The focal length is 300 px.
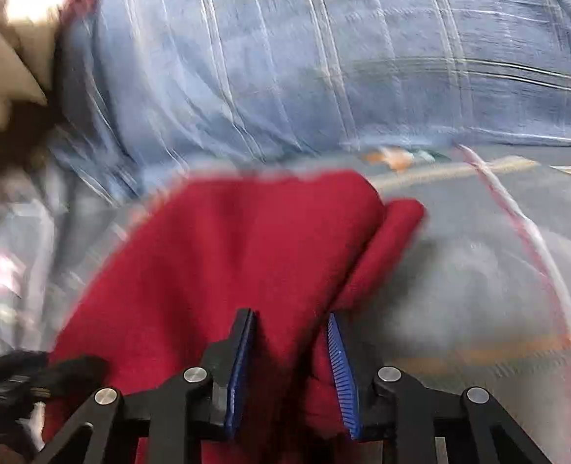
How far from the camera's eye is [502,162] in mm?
251

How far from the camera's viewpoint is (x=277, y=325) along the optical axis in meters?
0.126

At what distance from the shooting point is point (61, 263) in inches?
14.86

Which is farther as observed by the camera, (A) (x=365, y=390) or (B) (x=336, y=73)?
(B) (x=336, y=73)

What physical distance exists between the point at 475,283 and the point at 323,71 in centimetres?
30.0

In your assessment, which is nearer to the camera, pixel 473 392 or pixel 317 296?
pixel 473 392

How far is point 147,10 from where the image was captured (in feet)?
1.202

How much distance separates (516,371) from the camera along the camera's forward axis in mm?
119

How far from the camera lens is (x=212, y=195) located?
19.2 centimetres

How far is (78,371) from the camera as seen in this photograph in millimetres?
120

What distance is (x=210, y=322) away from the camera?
0.477ft

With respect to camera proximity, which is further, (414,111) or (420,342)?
(414,111)

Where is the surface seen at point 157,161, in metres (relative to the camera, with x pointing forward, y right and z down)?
(0.490, -0.227, -0.125)

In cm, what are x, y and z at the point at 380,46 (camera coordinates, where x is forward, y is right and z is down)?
(30.1, 11.4, -22.3)

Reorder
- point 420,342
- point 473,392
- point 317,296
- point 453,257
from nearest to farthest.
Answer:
point 473,392
point 317,296
point 420,342
point 453,257

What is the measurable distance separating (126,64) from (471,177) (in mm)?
555

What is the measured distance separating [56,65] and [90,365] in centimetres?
70.2

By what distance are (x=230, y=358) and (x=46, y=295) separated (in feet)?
1.364

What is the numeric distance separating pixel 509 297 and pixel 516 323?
0.064ft

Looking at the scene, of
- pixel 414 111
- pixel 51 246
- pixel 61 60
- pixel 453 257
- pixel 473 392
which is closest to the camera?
pixel 473 392

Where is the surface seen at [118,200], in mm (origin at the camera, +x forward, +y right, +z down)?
(497, -310, -59)

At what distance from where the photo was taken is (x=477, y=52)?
0.841 ft

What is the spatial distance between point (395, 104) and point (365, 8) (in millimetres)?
130
